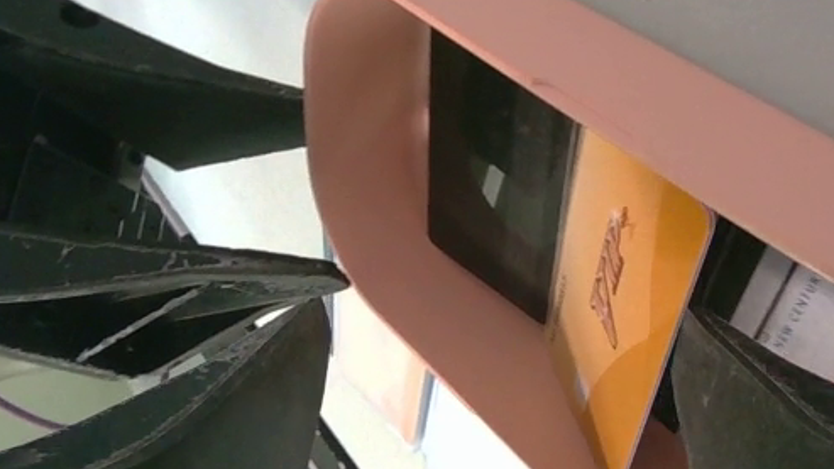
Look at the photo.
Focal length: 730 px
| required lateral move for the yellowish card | right |
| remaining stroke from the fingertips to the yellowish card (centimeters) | 1.7 |
